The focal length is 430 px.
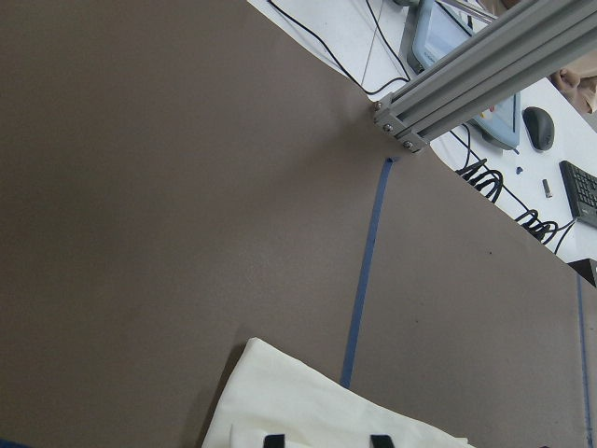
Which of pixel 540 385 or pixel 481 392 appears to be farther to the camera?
pixel 540 385

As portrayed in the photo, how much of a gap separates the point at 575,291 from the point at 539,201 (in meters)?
0.321

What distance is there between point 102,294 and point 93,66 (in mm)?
163

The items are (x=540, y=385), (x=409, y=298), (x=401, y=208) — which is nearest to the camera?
(x=409, y=298)

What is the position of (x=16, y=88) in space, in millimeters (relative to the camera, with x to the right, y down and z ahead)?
(-179, -87, 273)

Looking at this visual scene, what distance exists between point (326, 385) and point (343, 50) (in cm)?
52.1

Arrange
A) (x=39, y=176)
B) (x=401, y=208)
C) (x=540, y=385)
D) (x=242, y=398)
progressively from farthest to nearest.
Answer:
(x=540, y=385)
(x=401, y=208)
(x=242, y=398)
(x=39, y=176)

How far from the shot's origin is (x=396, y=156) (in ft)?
1.582

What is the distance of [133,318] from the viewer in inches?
10.67

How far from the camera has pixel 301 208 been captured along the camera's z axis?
0.380m

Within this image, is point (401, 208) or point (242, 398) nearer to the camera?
point (242, 398)

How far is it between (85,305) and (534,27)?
39.1 cm

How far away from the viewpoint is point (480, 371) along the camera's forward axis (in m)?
0.455

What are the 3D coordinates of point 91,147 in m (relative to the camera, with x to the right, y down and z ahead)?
(-0.138, -0.052, 0.289)

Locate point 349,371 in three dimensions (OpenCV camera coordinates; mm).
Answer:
(41, 119, 356)

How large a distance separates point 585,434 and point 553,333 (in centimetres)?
12.5

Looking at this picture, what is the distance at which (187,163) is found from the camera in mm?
328

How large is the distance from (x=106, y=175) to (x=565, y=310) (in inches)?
24.11

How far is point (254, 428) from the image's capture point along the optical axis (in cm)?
28.7

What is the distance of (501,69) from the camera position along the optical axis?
383 millimetres

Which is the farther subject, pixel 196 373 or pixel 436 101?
pixel 436 101

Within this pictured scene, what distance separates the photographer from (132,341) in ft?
0.875

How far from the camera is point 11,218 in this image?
0.250 meters
